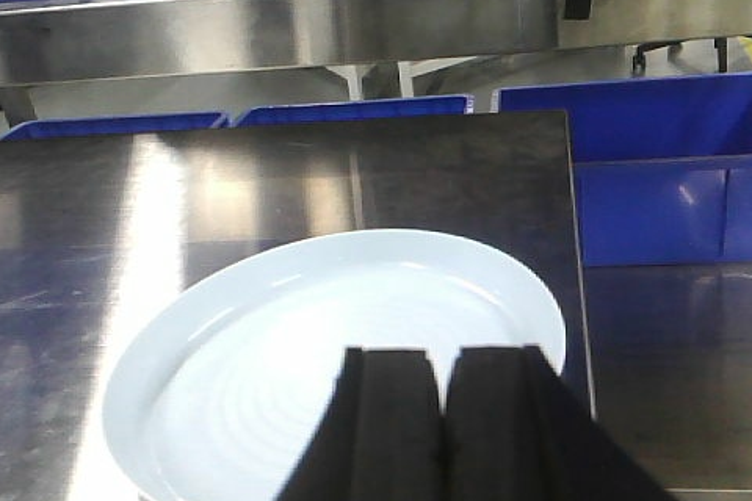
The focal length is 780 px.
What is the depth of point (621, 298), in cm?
111.5
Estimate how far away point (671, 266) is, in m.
1.169
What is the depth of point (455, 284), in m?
0.373
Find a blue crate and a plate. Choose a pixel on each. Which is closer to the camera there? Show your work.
Blue crate: at (701, 169), depth ~ 108.5 cm
Plate: at (216, 396), depth ~ 31.5 cm
Compare the depths: 31.5 < 108.5
Closer: plate
